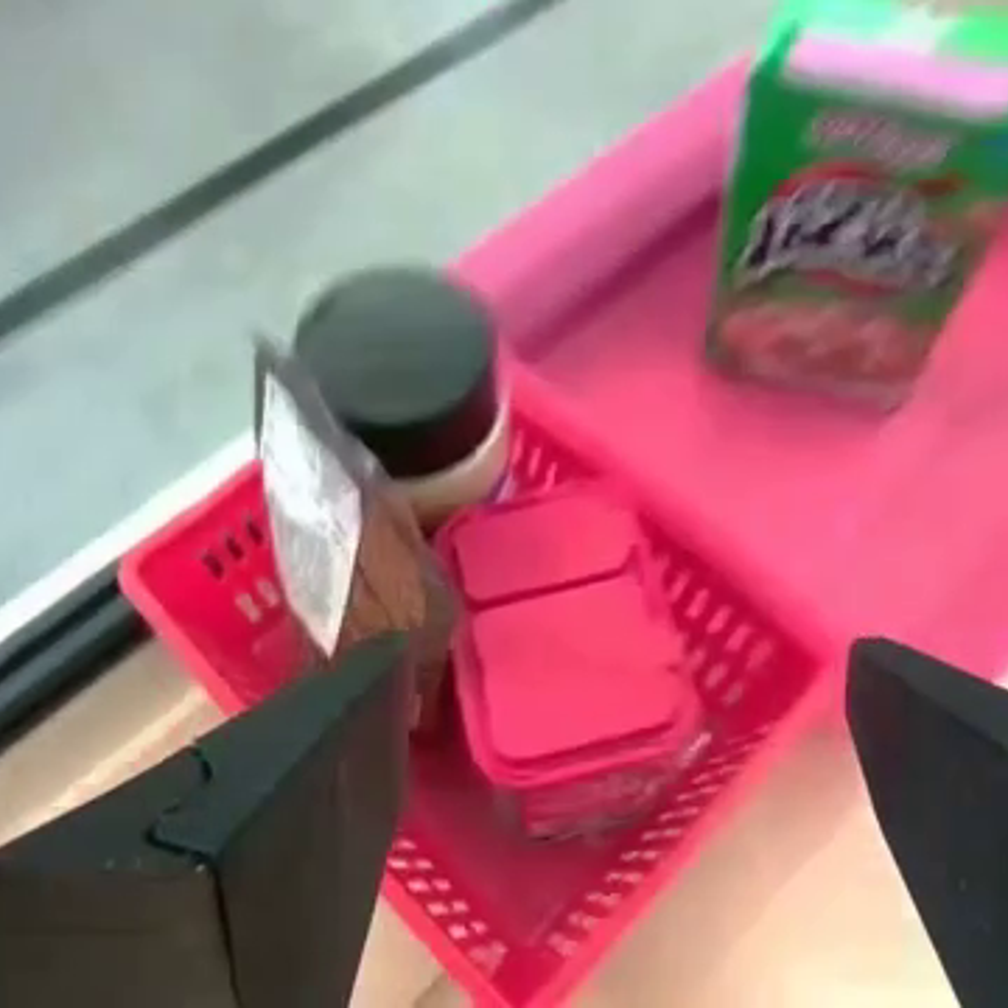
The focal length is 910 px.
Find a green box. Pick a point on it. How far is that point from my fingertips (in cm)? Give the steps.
Where the fingertips would meet: at (635, 671), depth ≈ 11.0 cm
Green box: at (880, 183), depth ≈ 23.8 cm
Forward = object depth − fingertip depth = 23.8 − 11.0 = 12.8 cm
Right of the fingertips ≈ 7.7 cm
Down from the fingertips ≈ -10.6 cm
Total distance = √(forward² + right² + down²) = √(12.8² + 7.7² + (-10.6)²) = 18.3 cm
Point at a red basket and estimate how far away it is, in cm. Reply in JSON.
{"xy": [600, 813], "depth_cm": 20.8}
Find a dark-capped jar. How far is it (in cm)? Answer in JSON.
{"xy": [399, 359], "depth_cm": 19.7}
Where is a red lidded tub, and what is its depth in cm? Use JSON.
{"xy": [558, 659], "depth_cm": 19.1}
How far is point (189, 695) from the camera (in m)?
0.276
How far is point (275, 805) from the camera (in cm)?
6.7
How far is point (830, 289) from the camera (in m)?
0.278
